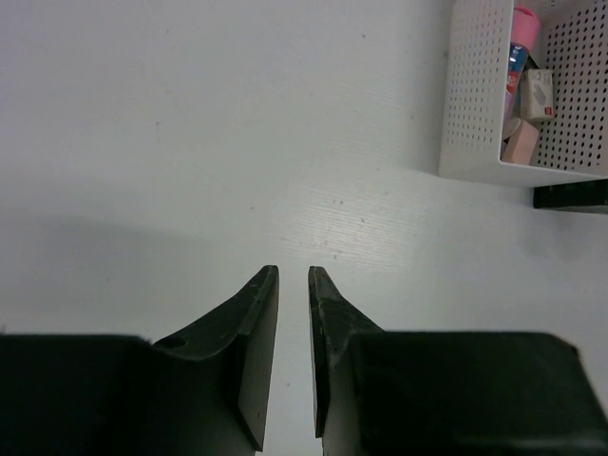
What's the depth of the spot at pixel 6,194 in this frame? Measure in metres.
0.343 metres, roughly.

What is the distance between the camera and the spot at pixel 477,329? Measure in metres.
0.426 metres from the camera.

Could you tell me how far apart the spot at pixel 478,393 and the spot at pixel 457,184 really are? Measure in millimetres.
Somewhere around 425 millimetres.

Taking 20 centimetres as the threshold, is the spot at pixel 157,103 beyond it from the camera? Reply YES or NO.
YES.

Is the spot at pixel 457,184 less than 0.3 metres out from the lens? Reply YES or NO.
NO.

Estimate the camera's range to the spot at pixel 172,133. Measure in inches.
It's 14.5 inches away.

